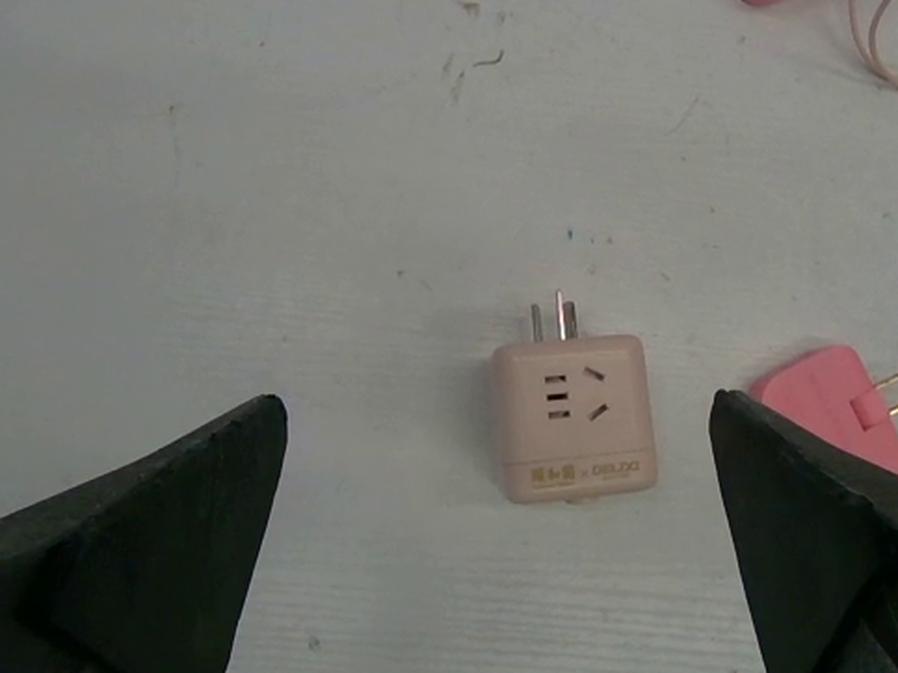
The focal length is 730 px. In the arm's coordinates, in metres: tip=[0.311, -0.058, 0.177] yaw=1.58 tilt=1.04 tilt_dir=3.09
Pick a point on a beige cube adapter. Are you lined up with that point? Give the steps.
Beige cube adapter: pixel (571, 417)
Where the gripper would land if it went straight down: (471, 414)
Offset right in the image ≈ 0.034 m
Offset up in the image ≈ -0.001 m
Image right, in the arm's axes = (cos(yaw), sin(yaw)) = (cos(1.58), sin(1.58)) = (-0.009, 1.000)
Image up, in the arm's axes = (-sin(yaw), cos(yaw)) = (-1.000, -0.009)
Move = offset right × image right + offset up × image up = 0.034 × (-0.009, 1.000) + (-0.001) × (-1.000, -0.009) = (0.001, 0.034) m
Target = tip + move = (0.311, -0.058) + (0.001, 0.034) = (0.312, -0.024) m
Length of the move = √(0.001² + 0.034²) = 0.034 m
Lined up (within 0.02 m)? 0.034 ≥ 0.02, so no
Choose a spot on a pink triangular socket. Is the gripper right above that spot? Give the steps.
Pink triangular socket: pixel (837, 411)
Where the gripper would land if it went straight down: (471, 414)
Offset right in the image ≈ 0.159 m
Offset up in the image ≈ 0.002 m
Image right, in the arm's axes = (cos(yaw), sin(yaw)) = (cos(1.58), sin(1.58)) = (-0.009, 1.000)
Image up, in the arm's axes = (-sin(yaw), cos(yaw)) = (-1.000, -0.009)
Move = offset right × image right + offset up × image up = 0.159 × (-0.009, 1.000) + 0.002 × (-1.000, -0.009) = (-0.003, 0.159) m
Target = tip + move = (0.311, -0.058) + (-0.003, 0.159) = (0.308, 0.101) m
Length of the move = √((-0.003)² + 0.159²) = 0.159 m
Lined up (within 0.02 m)? 0.159 ≥ 0.02, so no
